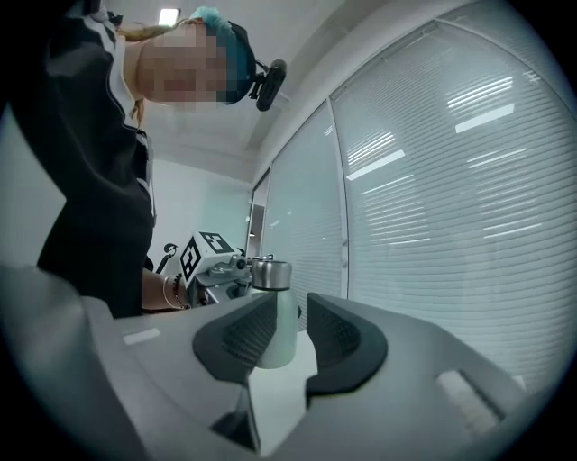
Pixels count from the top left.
### Is distance camera to point (x=201, y=222) smaller than 370 cm? Answer in JSON.
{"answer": true}

### Estimate the distance that separates point (x=230, y=254) and point (x=201, y=222). Give it in cm. No need to be exact. Answer in JSON.
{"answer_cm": 231}

### How far away from the viewer does point (x=405, y=140) sit in cm? No need to be exact. Answer in JSON.
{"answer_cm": 41}

### does point (x=202, y=255) exceed 12 cm in distance from the camera
Answer in JSON.
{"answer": true}

### How far is point (x=196, y=239) away from point (x=203, y=150) in cm? No need to be exact. Answer in JSON.
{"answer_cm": 304}

### Who is nearer to the camera, point (x=196, y=239) or point (x=205, y=144)? Answer in JSON.
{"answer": "point (x=196, y=239)"}

### How far is point (x=230, y=254) from where the picture was taken in cm? No need to be exact. Answer in JSON.
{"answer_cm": 21}

